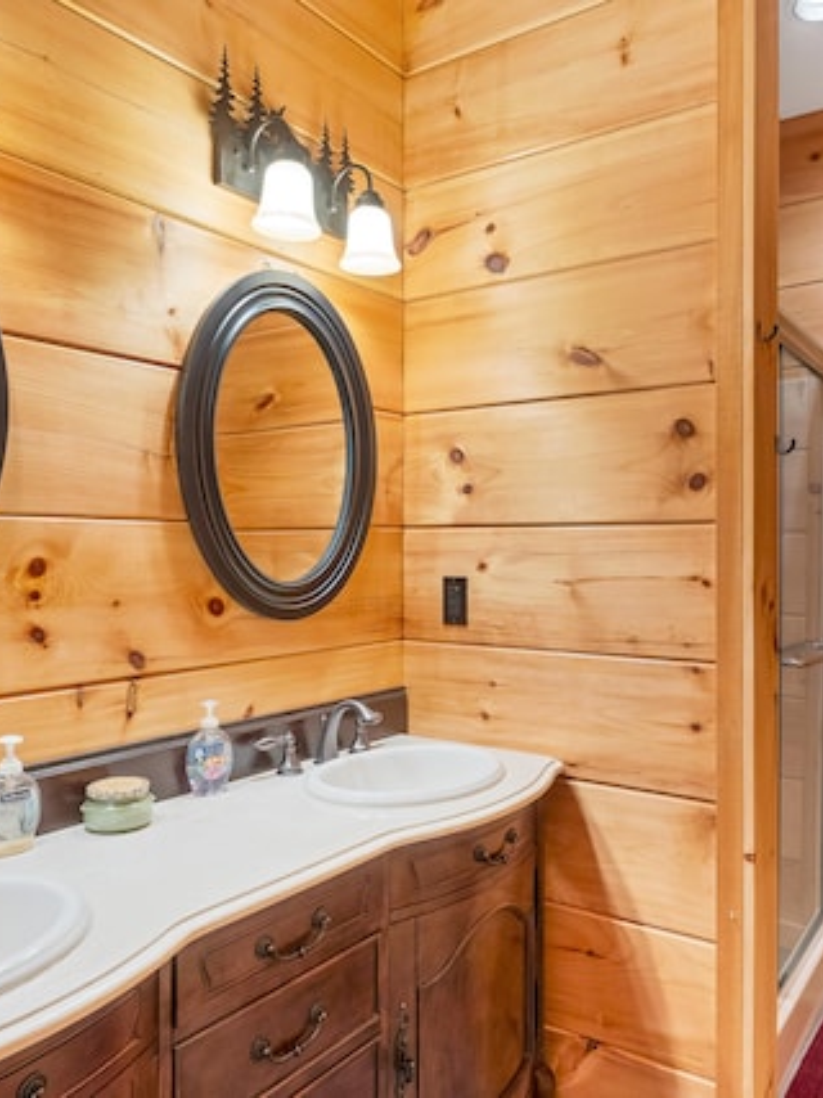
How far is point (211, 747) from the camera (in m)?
1.48
